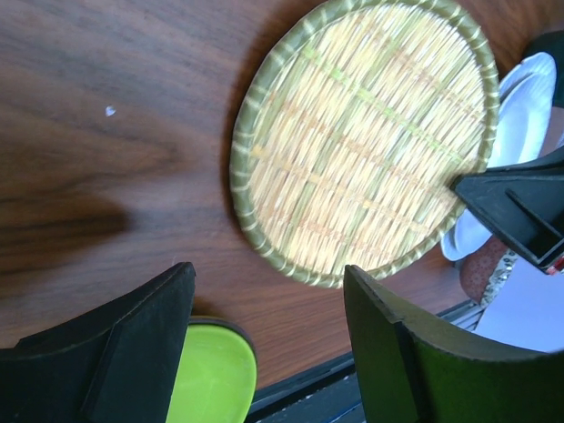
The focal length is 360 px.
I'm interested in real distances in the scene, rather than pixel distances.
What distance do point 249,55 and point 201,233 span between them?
0.09m

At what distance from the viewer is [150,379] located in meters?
0.10

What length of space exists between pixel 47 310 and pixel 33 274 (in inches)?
0.77

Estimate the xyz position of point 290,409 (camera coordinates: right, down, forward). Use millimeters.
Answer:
(8, 190, 337)

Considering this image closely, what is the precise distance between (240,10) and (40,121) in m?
0.09

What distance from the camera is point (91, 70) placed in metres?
0.13

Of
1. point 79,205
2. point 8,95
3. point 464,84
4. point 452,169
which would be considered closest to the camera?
point 8,95

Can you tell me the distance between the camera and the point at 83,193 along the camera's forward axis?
0.462ft

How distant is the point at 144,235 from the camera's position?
0.17 meters

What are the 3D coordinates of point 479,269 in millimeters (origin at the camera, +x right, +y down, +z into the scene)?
(261, 77, 460)

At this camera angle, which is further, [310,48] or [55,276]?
[310,48]

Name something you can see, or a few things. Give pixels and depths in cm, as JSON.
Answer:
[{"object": "lime green plate", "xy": [208, 377], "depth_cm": 22.1}, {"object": "woven yellow plate", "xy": [364, 135], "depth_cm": 19.9}]

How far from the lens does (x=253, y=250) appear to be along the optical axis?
0.22 metres

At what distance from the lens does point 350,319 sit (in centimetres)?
13.1

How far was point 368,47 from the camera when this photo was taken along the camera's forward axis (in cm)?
17.7

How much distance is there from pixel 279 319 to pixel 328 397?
0.18 metres

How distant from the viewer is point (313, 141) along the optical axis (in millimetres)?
187

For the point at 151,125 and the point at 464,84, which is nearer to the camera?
the point at 151,125
